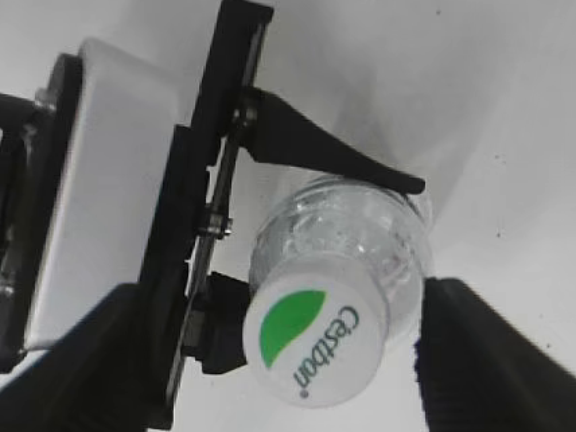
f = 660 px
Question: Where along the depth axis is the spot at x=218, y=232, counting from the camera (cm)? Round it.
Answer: 22 cm

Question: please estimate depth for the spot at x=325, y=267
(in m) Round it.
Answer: 0.16 m

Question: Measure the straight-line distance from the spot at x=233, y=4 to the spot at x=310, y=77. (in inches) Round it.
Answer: 3 in

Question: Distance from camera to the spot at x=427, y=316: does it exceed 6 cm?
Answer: Yes

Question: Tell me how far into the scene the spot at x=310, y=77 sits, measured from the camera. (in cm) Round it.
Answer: 31 cm

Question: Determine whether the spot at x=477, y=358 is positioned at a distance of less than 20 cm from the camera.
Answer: Yes

